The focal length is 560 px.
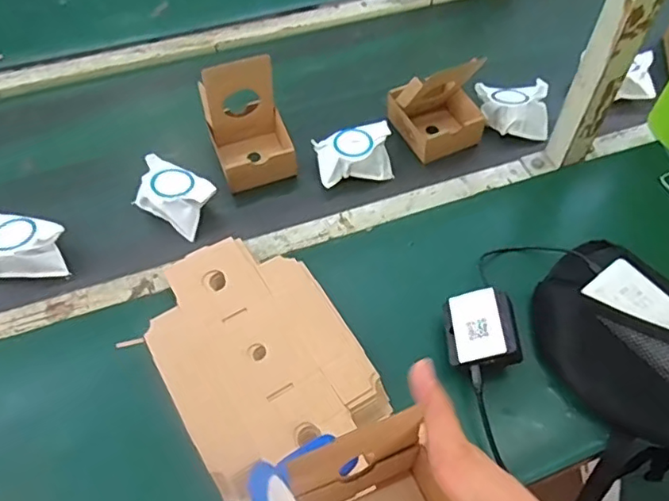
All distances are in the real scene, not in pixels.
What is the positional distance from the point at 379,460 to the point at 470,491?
0.06 meters

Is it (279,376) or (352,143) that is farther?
(352,143)

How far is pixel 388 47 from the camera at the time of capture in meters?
1.02

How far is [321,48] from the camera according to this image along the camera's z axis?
1016mm

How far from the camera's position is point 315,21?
102.5 cm

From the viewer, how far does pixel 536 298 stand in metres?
0.64

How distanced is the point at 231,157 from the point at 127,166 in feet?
0.52

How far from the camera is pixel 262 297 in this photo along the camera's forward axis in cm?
64.4

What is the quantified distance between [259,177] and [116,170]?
0.22m

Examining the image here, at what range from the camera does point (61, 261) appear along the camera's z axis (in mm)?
696

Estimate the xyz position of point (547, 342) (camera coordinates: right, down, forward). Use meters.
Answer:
(0.237, 0.103, 0.621)

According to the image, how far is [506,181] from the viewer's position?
776 mm

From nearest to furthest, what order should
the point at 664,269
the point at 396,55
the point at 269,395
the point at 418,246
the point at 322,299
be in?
the point at 269,395
the point at 322,299
the point at 418,246
the point at 664,269
the point at 396,55

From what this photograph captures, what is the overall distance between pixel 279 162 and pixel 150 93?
0.28m

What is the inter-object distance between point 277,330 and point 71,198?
1.283 feet

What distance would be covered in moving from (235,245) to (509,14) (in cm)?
76.5

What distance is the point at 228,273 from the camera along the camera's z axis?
66.7 cm

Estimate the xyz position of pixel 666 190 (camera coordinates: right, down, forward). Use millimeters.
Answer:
(469, -85, 781)

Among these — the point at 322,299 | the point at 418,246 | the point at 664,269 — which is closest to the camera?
the point at 322,299

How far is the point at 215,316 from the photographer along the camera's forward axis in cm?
63.3

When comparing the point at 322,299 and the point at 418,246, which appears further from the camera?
the point at 418,246

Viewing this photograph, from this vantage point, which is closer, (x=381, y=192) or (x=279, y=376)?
(x=279, y=376)

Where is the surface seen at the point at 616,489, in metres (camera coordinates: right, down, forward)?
(0.622, 0.528, 1.223)
